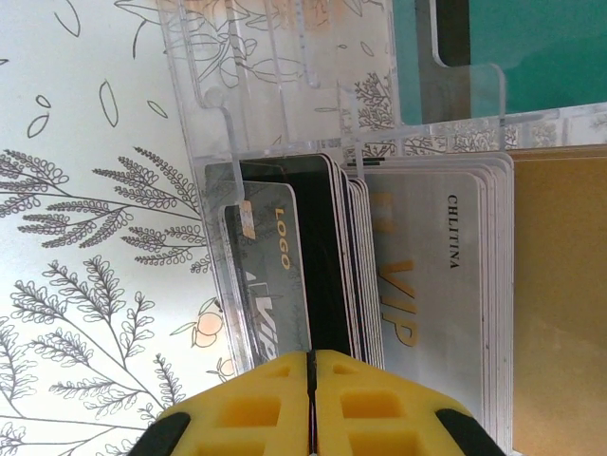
- measured depth of the spot at pixel x=377, y=146: 15.9 cm
- measured depth of the spot at pixel x=125, y=432: 12.7 cm
- measured depth of the spot at pixel x=215, y=308: 13.6 cm
- measured depth of the spot at pixel x=268, y=86: 13.3 cm
- measured depth of the spot at pixel x=218, y=388: 7.2 cm
